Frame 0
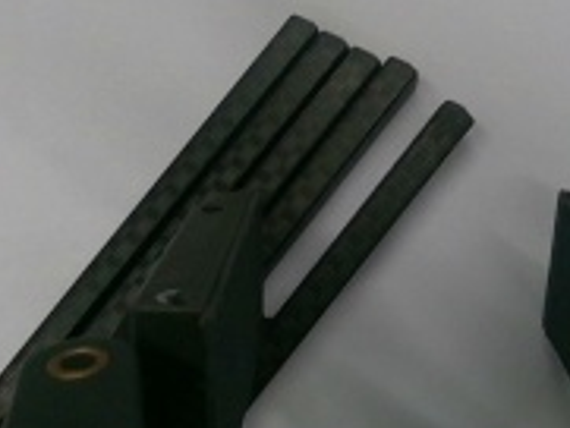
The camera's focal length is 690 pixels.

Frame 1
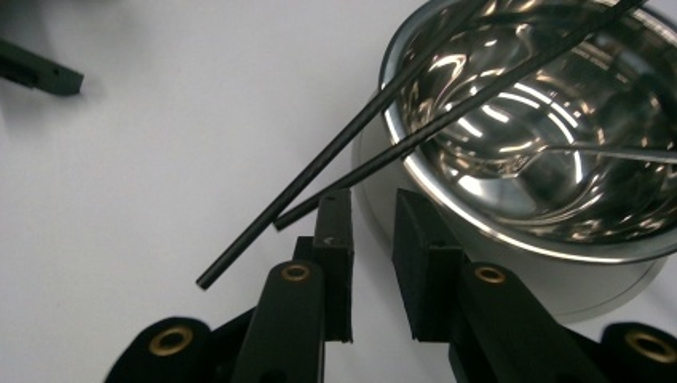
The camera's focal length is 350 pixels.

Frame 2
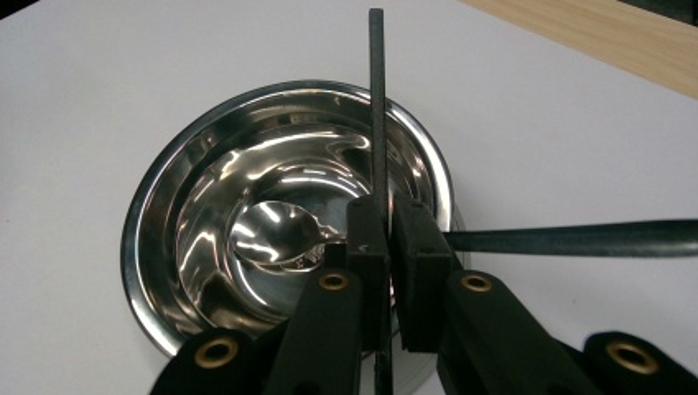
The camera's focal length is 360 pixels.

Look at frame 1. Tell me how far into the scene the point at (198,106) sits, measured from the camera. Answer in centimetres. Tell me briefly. 20.4 cm, roughly.
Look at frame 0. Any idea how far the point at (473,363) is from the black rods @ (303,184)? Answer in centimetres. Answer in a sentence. I get 4.0 cm.
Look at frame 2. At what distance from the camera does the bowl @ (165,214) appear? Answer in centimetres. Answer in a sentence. I'd say 16.2 cm.
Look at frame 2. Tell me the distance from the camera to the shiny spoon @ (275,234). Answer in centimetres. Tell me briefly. Somewhere near 18.5 cm.
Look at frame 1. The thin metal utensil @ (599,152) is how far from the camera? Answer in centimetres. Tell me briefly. Around 15.9 cm.
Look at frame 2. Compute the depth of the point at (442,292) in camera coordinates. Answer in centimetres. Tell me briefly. About 7.3 cm.
